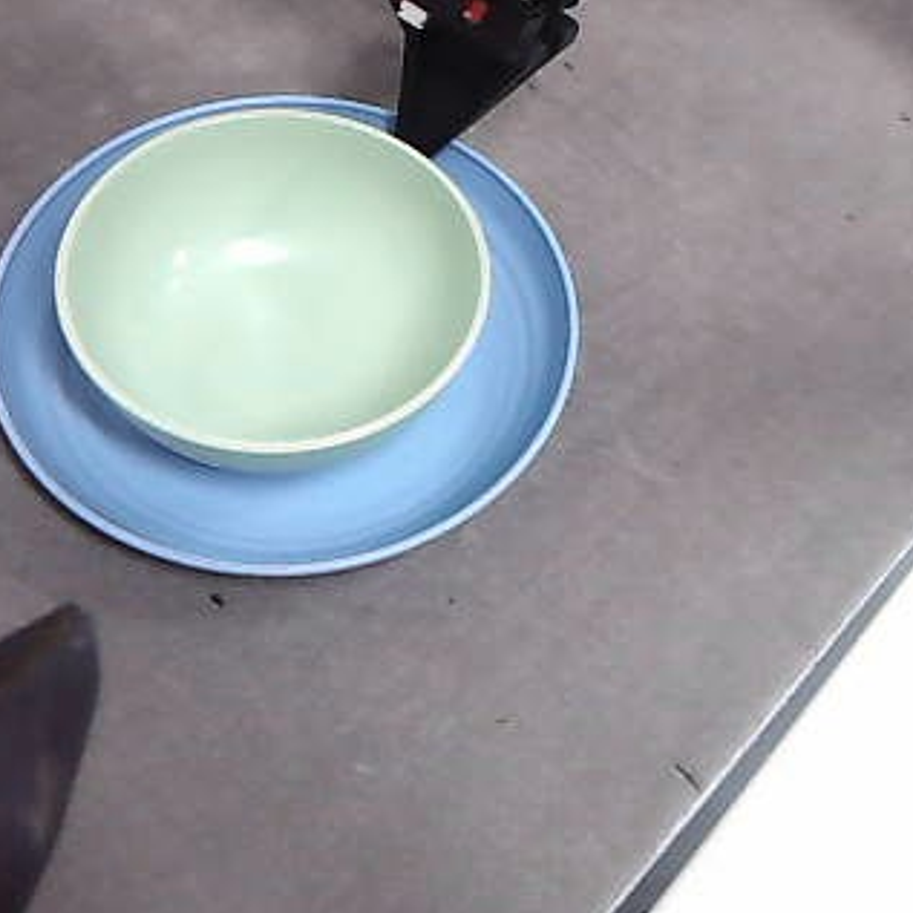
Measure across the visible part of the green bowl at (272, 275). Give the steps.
Real size ~ 14.6 cm
Edge pixels: (72, 351), (473, 217)
Size in the image = sqrt((473 - 72)**2 + (351 - 217)**2) = 423 px
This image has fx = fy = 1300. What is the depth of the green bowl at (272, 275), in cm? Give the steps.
Distance from the camera = focal length * real size / size in the image = 1300 * 14.6 / 423 = 44.9 cm
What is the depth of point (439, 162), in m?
0.536
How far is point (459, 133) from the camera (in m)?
0.520
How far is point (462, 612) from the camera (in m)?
0.432
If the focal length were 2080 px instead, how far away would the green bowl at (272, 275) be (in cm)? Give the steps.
Distance from the camera = focal length * real size / size in the image = 2080 * 14.6 / 423 = 71.8 cm
